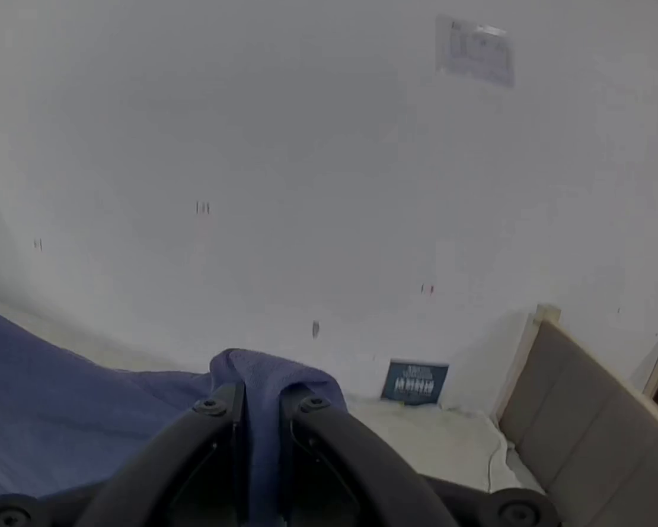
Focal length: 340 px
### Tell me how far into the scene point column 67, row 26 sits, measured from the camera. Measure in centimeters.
Approximately 68.1 cm

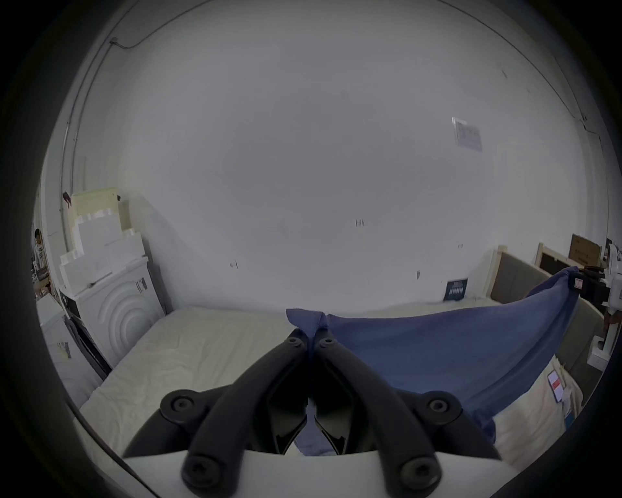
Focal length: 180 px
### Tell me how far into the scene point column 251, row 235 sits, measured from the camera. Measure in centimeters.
Approximately 86.4 cm

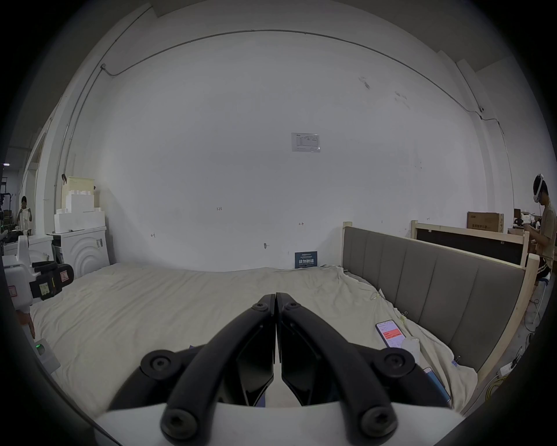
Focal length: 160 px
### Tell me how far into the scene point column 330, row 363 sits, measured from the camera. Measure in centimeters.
Approximately 4.3 cm

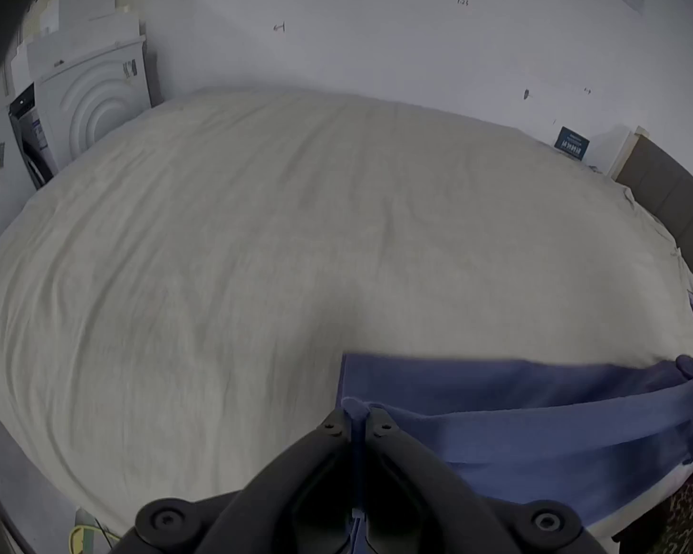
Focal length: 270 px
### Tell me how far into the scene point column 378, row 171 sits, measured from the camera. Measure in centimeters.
Approximately 40.6 cm

